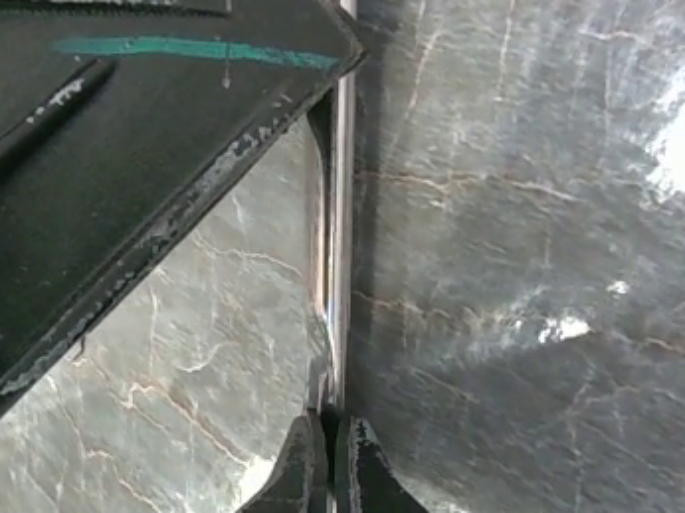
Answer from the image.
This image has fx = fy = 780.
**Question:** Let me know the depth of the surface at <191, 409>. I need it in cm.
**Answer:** 19 centimeters

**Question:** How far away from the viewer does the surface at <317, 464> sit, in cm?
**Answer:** 12 centimeters

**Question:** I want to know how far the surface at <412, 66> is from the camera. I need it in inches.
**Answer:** 5 inches

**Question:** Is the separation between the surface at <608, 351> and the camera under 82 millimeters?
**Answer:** No

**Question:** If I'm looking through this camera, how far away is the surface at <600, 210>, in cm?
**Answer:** 11 centimeters

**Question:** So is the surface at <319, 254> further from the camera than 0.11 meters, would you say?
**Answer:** Yes

